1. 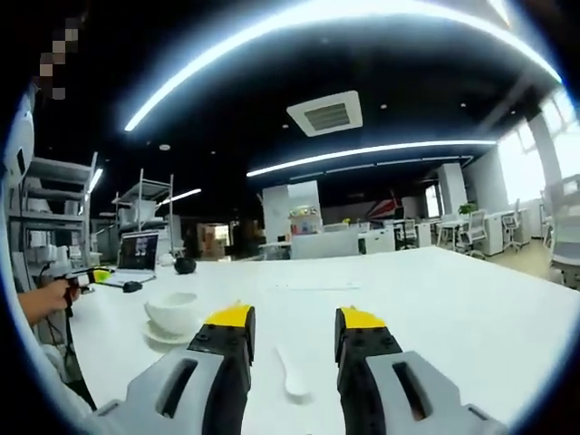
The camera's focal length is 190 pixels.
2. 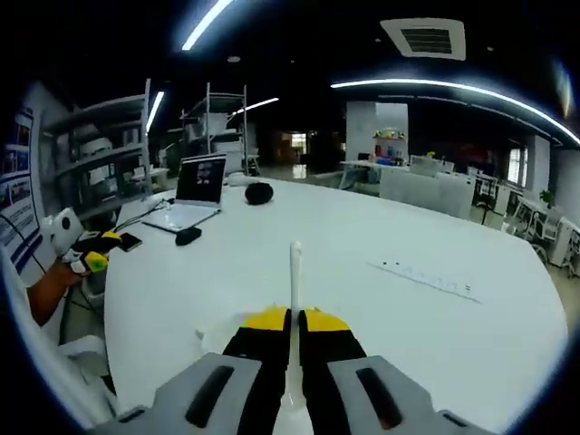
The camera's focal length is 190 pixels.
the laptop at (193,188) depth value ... 0.82 m
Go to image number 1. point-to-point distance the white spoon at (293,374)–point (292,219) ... 4.17 m
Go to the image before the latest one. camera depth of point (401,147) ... 3.43 m
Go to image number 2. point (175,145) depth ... 4.89 m
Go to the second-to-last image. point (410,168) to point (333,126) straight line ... 3.53 m
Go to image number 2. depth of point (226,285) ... 0.35 m
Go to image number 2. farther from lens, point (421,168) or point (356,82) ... Point (356,82)
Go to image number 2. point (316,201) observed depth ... 0.89 m
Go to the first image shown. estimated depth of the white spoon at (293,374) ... 0.17 m
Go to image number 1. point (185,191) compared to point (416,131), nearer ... Point (416,131)
